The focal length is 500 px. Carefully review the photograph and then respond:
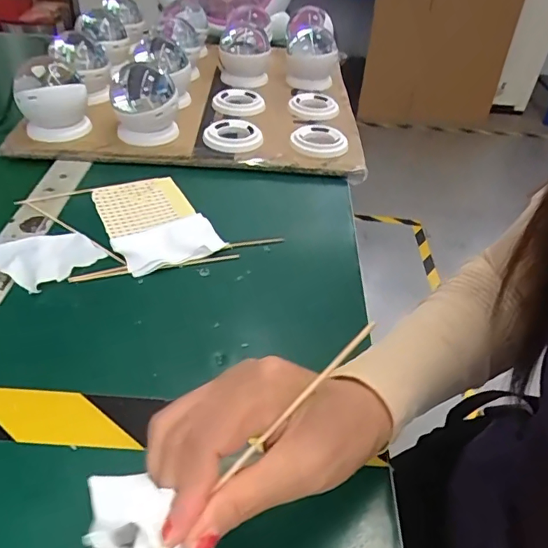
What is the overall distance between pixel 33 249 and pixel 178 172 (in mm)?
201

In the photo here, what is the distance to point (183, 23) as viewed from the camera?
78.7 cm

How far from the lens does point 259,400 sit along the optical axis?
0.669ft

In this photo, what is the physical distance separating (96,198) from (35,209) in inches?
2.39

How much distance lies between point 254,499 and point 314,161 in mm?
456

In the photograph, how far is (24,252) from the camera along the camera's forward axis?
43.4cm

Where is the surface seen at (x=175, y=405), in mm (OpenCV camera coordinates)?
(-45, 60, 228)

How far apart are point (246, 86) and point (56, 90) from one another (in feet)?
0.988

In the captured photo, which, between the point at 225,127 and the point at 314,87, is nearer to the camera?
the point at 225,127

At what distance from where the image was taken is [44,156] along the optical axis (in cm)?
59.7

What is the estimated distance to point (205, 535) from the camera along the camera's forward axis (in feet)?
0.623

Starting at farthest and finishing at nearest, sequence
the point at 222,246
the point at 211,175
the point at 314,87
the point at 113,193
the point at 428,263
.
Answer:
the point at 428,263
the point at 314,87
the point at 211,175
the point at 113,193
the point at 222,246

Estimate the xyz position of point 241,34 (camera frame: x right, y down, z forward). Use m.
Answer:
(-0.048, -0.354, 0.740)

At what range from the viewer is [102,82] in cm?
70.4

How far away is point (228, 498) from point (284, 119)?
2.375ft

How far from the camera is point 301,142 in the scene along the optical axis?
2.022ft

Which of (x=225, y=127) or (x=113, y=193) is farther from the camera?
(x=225, y=127)

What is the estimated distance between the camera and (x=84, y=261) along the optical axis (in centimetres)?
45.1

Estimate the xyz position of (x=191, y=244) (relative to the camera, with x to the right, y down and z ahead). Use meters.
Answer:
(-0.076, -0.027, 0.458)

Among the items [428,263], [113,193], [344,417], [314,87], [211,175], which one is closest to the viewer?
[344,417]

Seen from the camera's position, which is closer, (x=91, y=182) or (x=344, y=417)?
(x=344, y=417)

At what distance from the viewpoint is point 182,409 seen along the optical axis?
0.225 meters

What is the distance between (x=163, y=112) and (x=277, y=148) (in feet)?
0.924
